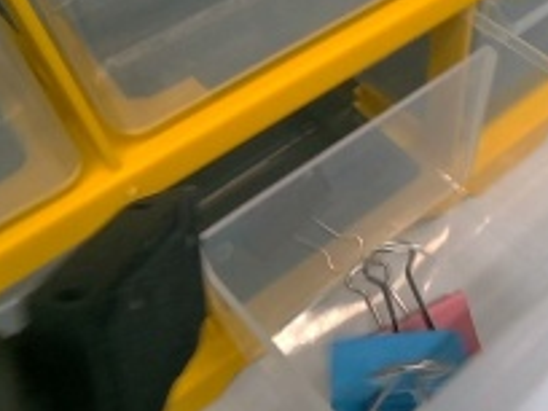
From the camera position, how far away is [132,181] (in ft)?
0.467

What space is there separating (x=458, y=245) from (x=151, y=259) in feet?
0.632

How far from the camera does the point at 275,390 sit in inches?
8.85

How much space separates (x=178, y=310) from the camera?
0.301ft

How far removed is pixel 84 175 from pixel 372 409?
0.121m

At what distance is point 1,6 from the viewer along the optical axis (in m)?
0.111

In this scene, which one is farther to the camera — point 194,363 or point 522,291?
point 522,291

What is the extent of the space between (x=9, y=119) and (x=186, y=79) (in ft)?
0.126

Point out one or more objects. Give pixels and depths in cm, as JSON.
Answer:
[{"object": "blue binder clip", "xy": [382, 377], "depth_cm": 19.4}]

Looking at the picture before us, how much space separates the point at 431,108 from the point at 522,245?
10.2cm

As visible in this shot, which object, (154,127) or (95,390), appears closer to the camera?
(95,390)

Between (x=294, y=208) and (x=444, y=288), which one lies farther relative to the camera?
(x=444, y=288)

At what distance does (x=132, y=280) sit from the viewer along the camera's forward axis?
0.078 metres

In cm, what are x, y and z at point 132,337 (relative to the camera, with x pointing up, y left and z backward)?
(-1.7, 1.7, -7.8)

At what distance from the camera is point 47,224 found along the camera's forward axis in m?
0.136

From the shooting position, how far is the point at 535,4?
192 mm

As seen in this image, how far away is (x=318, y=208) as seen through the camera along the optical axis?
0.177 meters

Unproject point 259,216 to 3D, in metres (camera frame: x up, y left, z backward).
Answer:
(-0.003, 0.003, -0.159)
